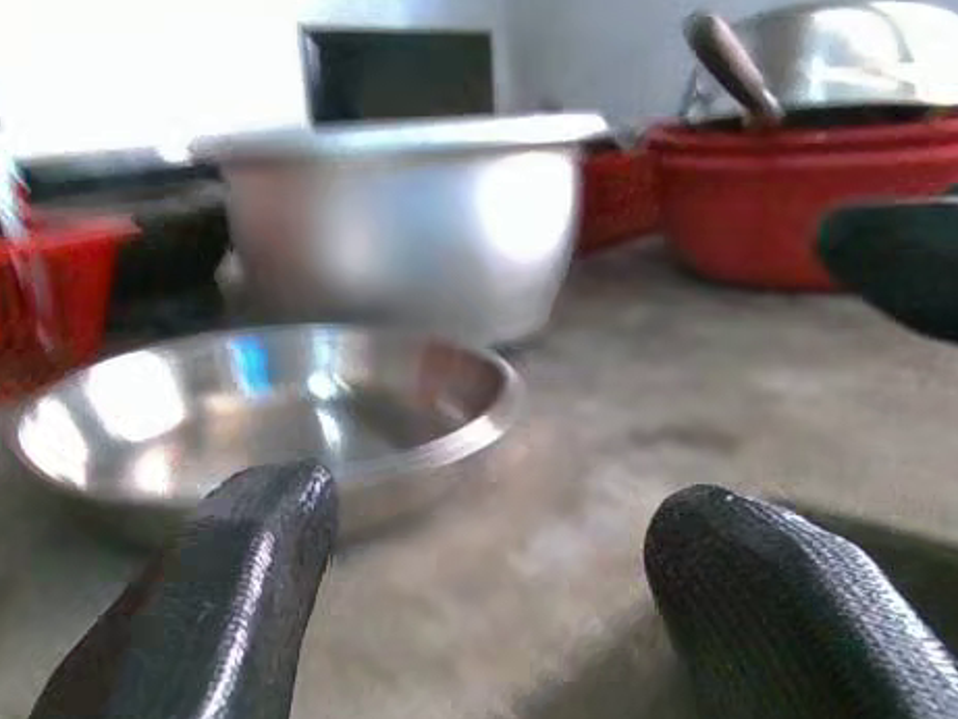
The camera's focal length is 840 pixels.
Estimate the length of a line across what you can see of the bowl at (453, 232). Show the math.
Physical span ≈ 19.5 cm
Opposite edges: (234, 244), (576, 226)
Apparent span = sqrt((576 - 234)^2 + (244 - 226)^2) = 342 px
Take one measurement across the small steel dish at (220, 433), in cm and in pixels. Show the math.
Physical span ≈ 17.3 cm
Opposite edges: (13, 438), (509, 427)
Apparent span = sqrt((509 - 13)^2 + (438 - 427)^2) = 496 px
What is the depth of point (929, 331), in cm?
19.0
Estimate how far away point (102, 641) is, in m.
0.064
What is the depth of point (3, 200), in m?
0.435
